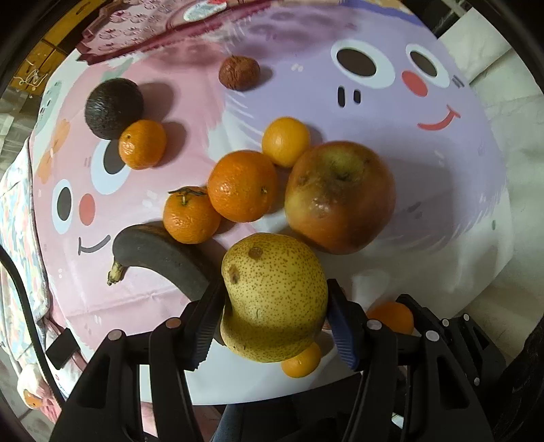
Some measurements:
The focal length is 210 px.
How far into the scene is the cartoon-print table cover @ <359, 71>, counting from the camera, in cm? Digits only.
13.7
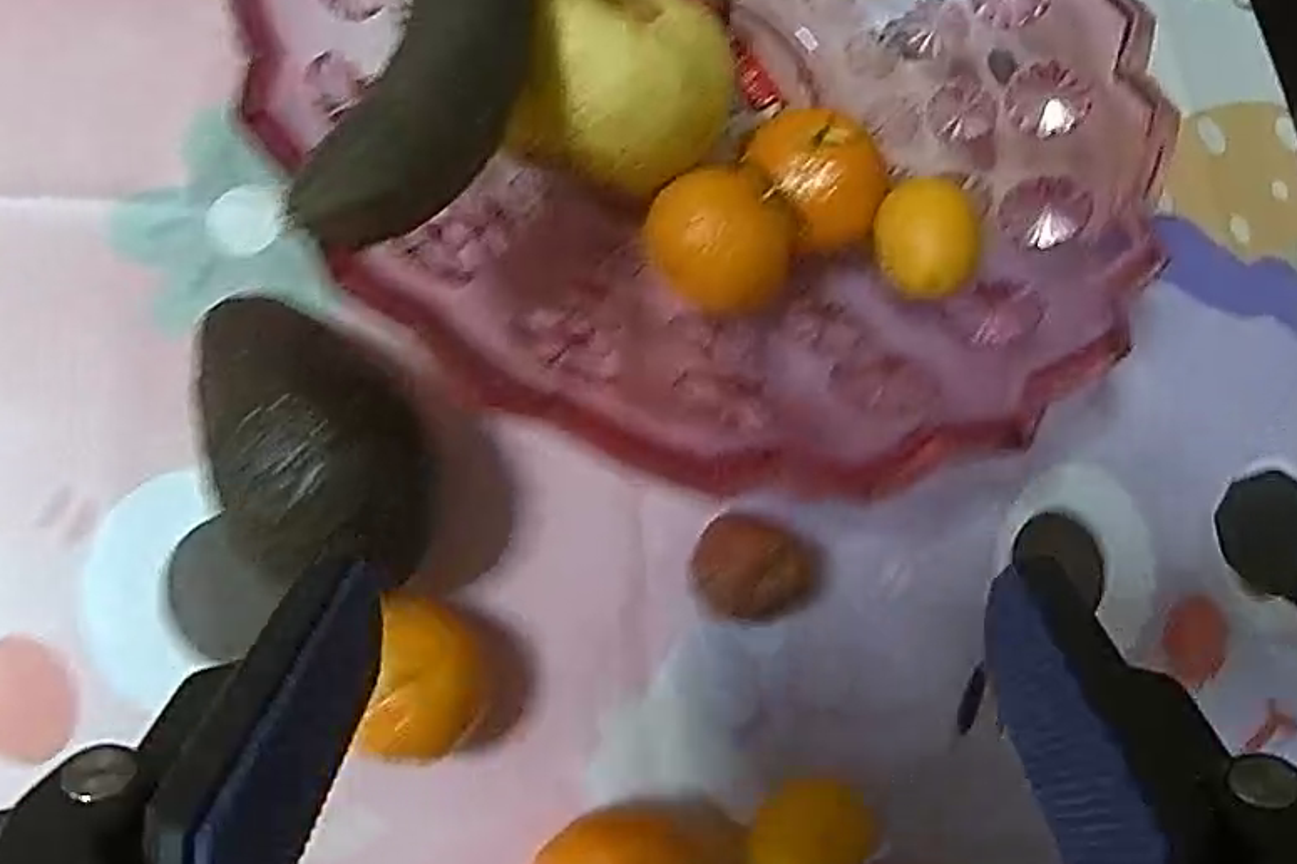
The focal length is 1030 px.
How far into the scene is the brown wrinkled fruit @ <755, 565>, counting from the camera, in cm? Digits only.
25.7
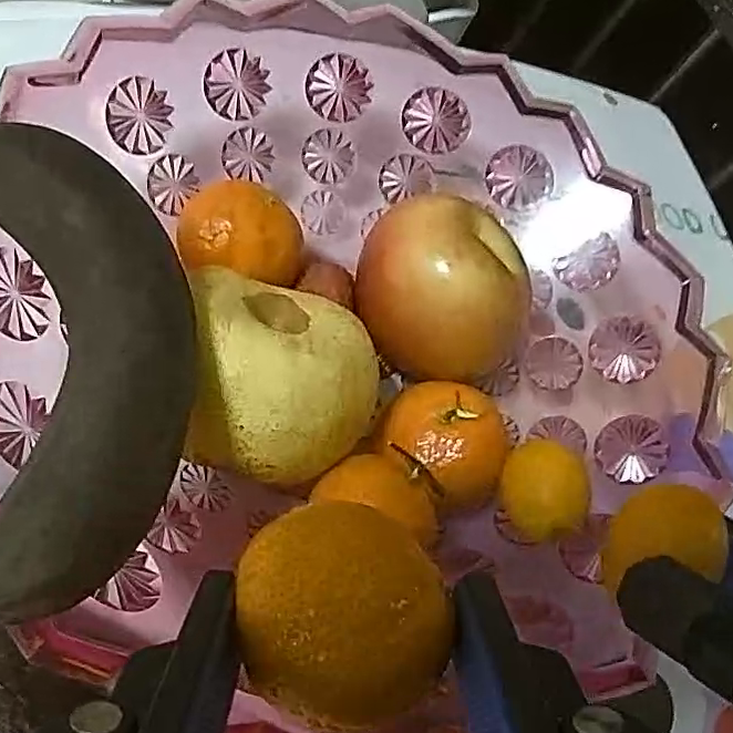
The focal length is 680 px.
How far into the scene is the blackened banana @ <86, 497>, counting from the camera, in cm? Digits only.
12.8
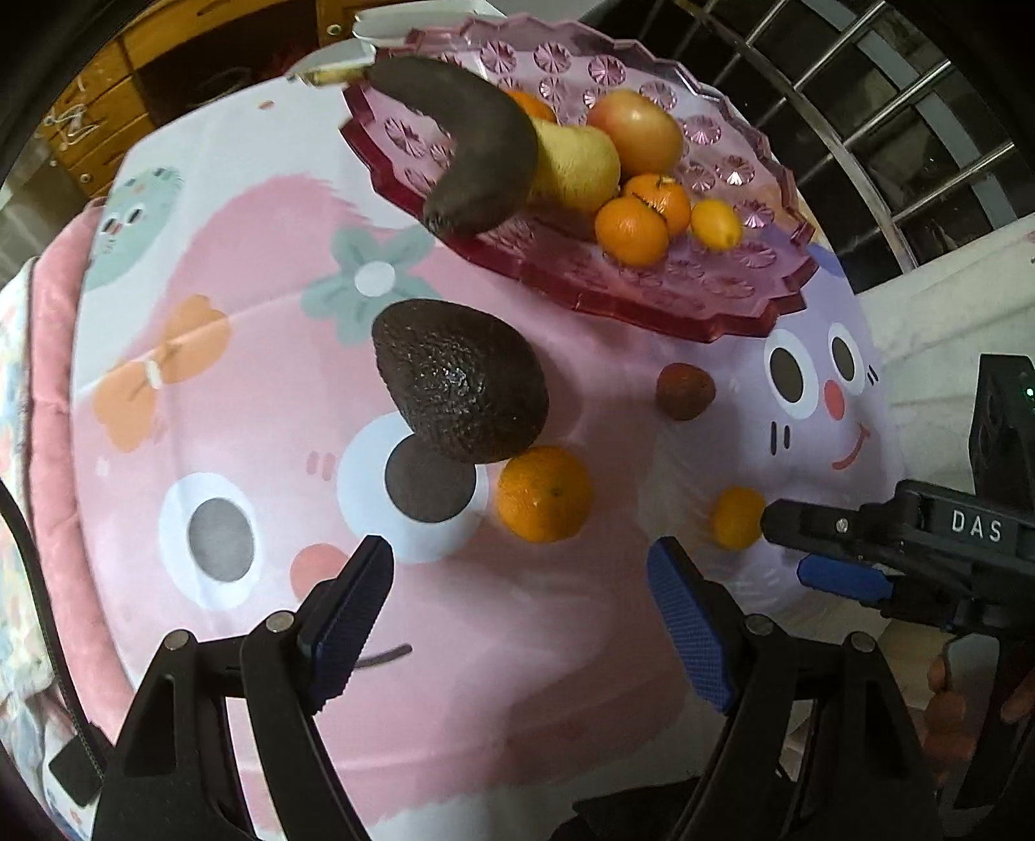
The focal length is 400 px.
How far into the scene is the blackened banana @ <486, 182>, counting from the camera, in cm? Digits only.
10.6
